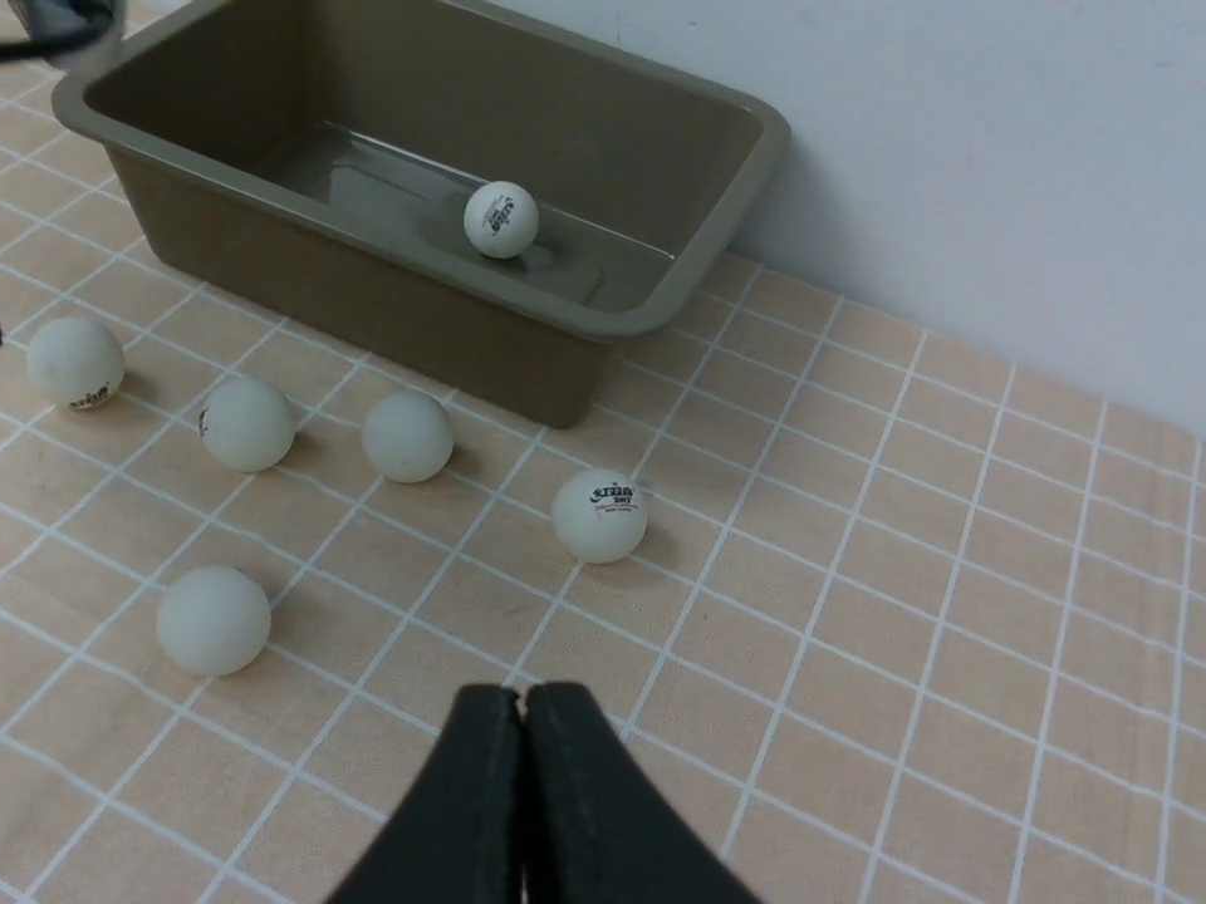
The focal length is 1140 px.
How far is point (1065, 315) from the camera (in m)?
0.589
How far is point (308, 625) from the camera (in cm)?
44.3
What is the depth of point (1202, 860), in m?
0.417
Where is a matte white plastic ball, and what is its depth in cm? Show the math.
Position in the image: (214, 617)
Opposite edges: (173, 661), (252, 581)
Size in the image = sqrt((252 - 173)**2 + (661 - 581)**2) = 112 px
Actual size ~ 3.9 cm
Distance = focal length * actual size / size in the image = 1140 * 3.9 / 112 = 39.7 cm
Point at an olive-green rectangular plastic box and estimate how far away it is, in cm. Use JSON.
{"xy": [303, 121], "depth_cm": 68.1}
